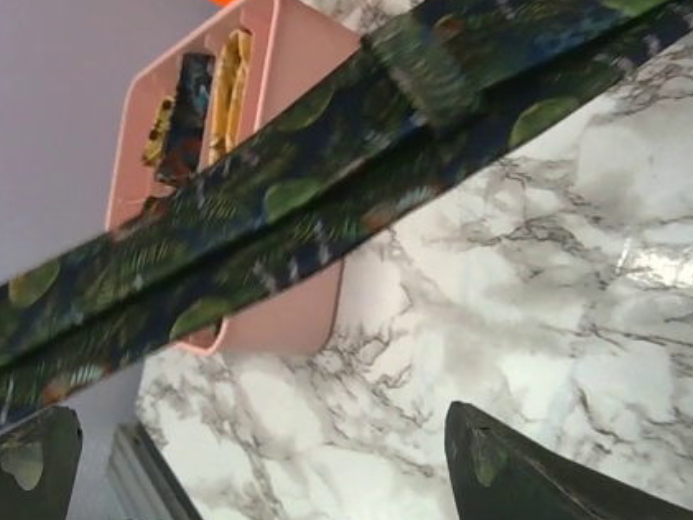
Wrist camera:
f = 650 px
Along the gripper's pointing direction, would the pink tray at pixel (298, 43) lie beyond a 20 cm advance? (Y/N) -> Y
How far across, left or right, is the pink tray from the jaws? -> Right: 1.6 cm
